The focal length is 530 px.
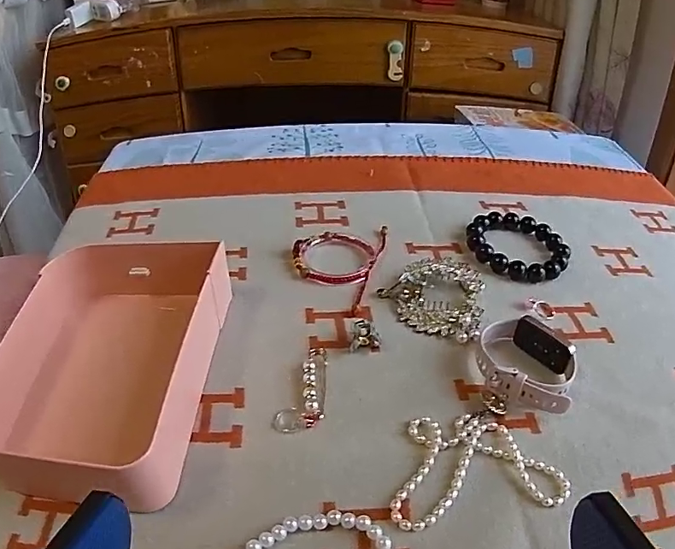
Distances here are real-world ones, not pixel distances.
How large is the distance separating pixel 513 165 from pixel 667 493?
1.308 ft

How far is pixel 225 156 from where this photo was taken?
56.9 centimetres

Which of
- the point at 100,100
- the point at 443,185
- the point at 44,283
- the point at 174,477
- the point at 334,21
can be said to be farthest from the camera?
the point at 100,100

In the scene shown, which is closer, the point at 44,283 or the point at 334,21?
the point at 44,283

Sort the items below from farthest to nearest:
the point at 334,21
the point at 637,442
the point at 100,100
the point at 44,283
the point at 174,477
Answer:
the point at 100,100 > the point at 334,21 > the point at 44,283 > the point at 637,442 > the point at 174,477

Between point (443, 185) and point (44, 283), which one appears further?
point (443, 185)

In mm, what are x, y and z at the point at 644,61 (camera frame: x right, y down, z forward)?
(643, -480, 922)

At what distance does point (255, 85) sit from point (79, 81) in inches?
16.23

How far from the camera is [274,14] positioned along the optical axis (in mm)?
1005

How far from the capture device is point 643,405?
296 mm

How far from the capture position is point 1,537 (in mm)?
222

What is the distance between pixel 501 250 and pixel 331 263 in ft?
0.472

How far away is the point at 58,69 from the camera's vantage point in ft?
3.369

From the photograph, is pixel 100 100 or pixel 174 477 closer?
pixel 174 477

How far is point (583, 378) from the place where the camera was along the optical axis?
316 millimetres

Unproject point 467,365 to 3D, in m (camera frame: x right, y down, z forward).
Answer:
(0.083, 0.057, 0.326)

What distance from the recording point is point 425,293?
0.380 meters

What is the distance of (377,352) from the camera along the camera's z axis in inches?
13.20

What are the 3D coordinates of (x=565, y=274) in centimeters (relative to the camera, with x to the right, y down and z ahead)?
(18.6, -0.4, 40.4)

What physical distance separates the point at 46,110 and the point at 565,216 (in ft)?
3.886

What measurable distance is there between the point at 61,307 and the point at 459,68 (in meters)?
0.978

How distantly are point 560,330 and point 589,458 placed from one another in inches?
4.25

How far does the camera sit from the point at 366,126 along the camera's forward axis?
2.084ft
